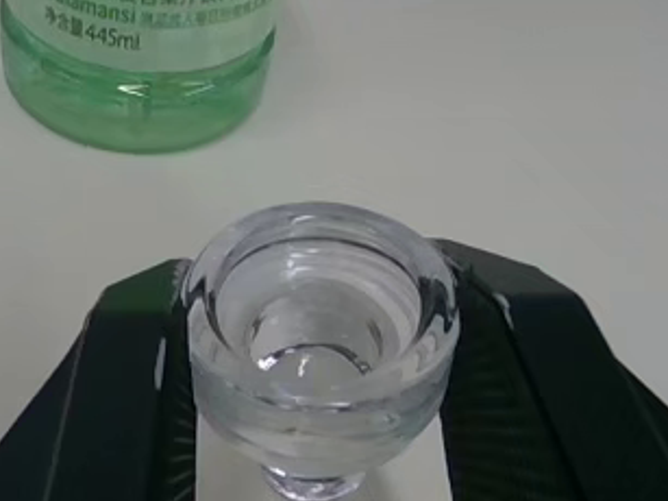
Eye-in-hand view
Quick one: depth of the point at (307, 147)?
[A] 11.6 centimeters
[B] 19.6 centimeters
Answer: B
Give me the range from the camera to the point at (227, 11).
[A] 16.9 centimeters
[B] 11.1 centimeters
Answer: A
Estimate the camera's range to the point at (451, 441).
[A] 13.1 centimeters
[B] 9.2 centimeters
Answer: B
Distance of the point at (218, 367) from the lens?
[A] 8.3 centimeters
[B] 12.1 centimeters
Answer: A
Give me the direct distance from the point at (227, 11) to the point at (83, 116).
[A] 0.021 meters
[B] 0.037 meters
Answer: B
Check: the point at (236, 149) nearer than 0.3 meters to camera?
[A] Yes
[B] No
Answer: A
